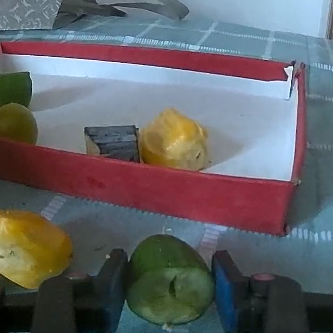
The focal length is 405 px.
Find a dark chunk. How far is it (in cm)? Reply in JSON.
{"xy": [112, 142], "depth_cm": 22.6}
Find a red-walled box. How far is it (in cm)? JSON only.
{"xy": [128, 185], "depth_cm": 21.5}
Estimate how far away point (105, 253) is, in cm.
19.6
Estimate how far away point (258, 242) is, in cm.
20.4
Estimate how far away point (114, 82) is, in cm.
38.4
